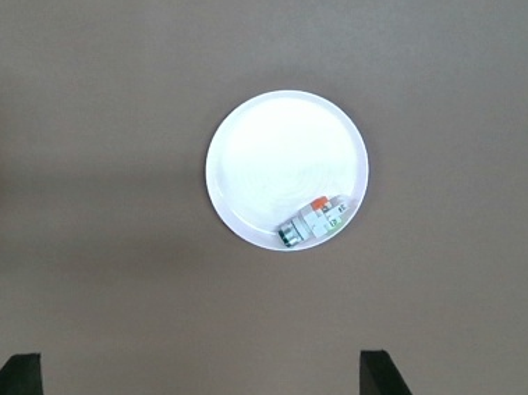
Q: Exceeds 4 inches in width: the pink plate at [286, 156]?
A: Yes
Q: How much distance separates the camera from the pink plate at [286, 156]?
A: 24.6 inches.
